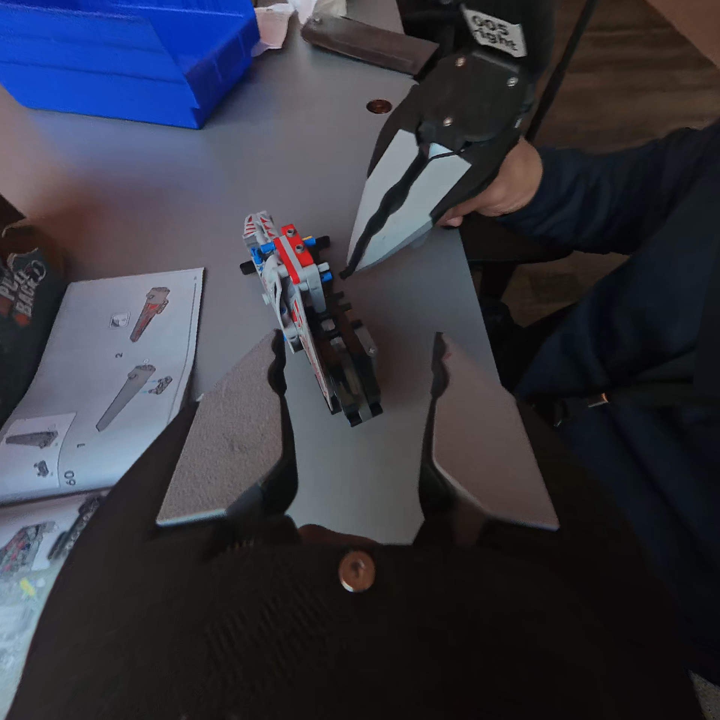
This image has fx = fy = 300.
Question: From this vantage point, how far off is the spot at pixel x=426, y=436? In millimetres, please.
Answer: 79mm.

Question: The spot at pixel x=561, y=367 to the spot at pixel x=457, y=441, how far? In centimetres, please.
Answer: 24cm.

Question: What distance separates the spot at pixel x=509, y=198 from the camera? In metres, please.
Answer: 0.25m.

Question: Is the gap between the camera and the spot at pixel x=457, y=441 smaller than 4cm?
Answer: No.

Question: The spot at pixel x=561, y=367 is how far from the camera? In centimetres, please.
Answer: 27cm.

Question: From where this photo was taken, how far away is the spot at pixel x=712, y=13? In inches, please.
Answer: 81in.

